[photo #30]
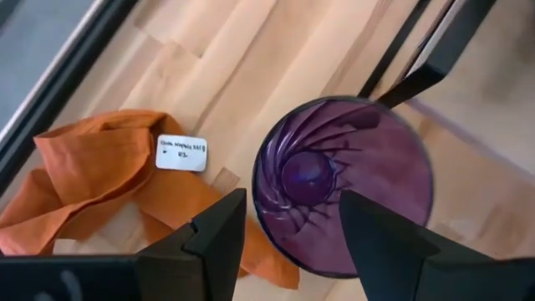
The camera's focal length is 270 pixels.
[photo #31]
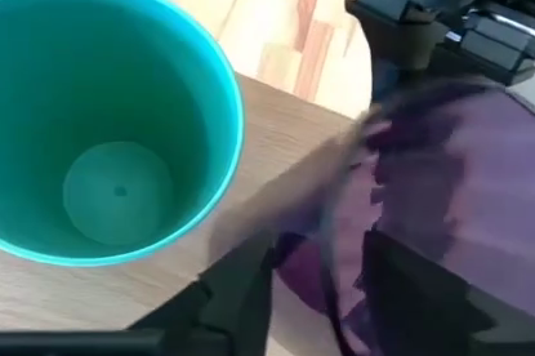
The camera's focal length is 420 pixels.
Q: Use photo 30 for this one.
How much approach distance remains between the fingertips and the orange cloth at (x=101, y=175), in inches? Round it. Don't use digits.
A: Five inches.
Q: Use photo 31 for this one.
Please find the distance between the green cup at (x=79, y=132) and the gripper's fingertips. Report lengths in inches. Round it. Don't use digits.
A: Six inches.
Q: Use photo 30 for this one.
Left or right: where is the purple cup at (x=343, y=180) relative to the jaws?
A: Right.
